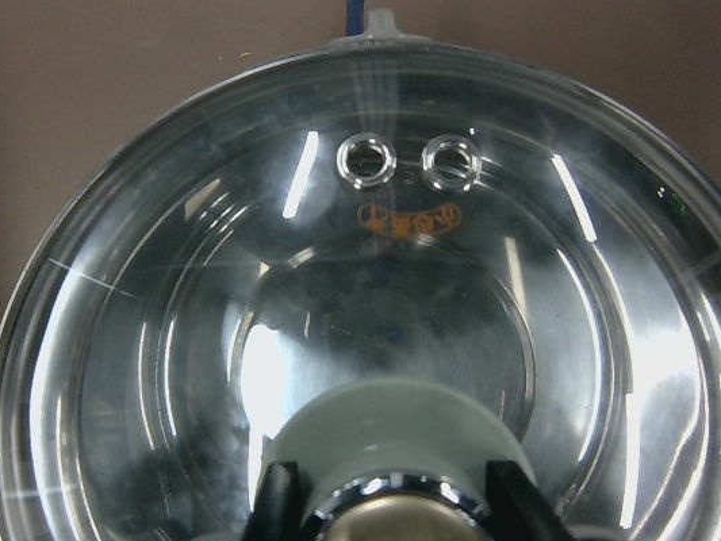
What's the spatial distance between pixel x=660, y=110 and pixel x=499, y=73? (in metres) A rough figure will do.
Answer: 0.16m
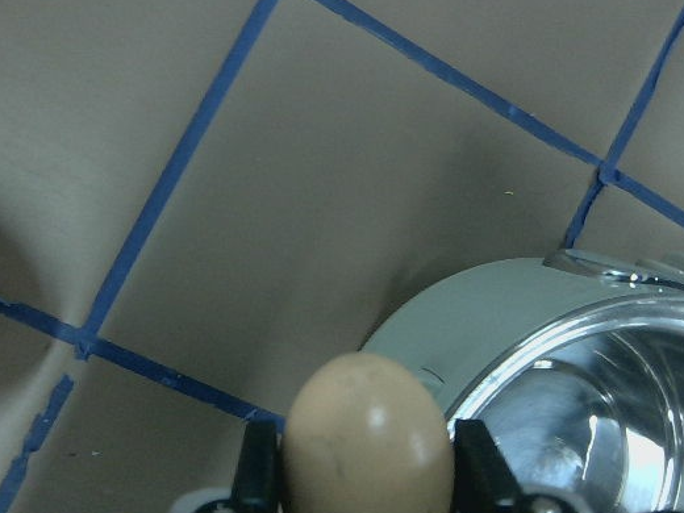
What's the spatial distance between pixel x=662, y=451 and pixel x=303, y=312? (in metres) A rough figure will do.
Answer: 0.22m
